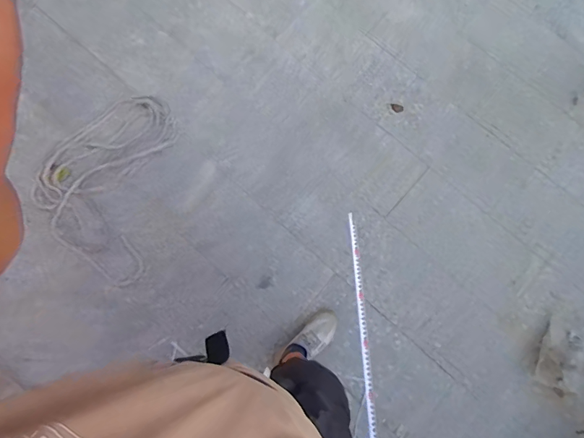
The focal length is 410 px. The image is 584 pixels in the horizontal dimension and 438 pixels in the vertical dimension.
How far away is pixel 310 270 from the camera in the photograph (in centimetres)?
157.9

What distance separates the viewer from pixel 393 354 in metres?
1.503

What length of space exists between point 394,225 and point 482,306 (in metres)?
0.451

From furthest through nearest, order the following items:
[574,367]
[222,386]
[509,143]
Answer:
1. [509,143]
2. [574,367]
3. [222,386]

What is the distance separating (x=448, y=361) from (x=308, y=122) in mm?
1073

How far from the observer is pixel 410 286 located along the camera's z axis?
1.565 m

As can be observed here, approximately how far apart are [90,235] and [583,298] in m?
1.915

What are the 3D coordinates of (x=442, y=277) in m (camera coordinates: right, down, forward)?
(0.586, 0.226, 1.561)

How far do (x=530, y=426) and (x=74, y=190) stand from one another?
6.273ft

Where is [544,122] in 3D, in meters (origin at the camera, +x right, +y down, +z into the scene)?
(1.065, -0.406, 1.673)

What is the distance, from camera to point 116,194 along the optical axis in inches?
65.18

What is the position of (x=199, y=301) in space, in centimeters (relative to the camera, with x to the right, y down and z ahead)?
(-35.4, 31.7, 157.8)

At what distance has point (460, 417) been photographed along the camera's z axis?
1452mm

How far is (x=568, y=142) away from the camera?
1.655m

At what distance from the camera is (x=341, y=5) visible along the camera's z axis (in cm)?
181.4

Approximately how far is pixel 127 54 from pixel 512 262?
1755mm

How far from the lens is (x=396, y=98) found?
168.9 centimetres

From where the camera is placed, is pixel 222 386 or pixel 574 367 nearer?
pixel 222 386

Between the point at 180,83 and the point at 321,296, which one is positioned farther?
the point at 180,83

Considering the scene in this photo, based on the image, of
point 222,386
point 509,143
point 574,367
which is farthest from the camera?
point 509,143

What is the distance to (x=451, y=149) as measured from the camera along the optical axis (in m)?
1.673

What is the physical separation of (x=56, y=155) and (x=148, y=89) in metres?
0.443

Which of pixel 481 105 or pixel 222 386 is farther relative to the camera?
pixel 481 105
